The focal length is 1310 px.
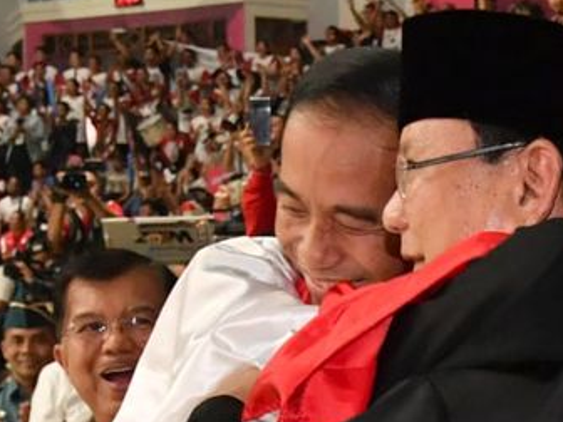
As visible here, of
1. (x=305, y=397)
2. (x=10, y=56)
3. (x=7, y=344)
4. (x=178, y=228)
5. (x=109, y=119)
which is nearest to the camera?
(x=305, y=397)

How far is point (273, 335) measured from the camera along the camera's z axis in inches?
52.5

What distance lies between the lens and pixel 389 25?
14019 millimetres

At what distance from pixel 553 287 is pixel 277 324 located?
0.44 metres

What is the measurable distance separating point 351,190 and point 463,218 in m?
0.33

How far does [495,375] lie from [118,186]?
14.2m

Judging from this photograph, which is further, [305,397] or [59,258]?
[59,258]

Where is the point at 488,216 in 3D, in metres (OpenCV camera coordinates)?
(0.18, 0.01, 1.15)

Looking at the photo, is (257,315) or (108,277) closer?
(257,315)

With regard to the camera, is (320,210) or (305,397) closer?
(305,397)

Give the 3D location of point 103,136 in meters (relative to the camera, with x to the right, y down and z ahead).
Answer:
(-2.20, -0.92, 16.33)

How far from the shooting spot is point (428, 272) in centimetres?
102

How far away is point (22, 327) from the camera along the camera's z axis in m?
5.18

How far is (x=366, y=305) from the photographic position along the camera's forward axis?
3.40 feet

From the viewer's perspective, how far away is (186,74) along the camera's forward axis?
17.5 m

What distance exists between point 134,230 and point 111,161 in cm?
972

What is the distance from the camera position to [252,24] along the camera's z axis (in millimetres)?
20934

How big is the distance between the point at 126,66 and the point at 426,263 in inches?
678

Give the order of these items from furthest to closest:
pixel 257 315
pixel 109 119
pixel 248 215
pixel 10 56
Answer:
pixel 10 56 → pixel 109 119 → pixel 248 215 → pixel 257 315

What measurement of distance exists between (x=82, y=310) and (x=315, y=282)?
85 centimetres

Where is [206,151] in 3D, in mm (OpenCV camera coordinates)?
(-779, -621, 13809)

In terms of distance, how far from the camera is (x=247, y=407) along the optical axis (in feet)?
3.68

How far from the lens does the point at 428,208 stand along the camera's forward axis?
46.5 inches
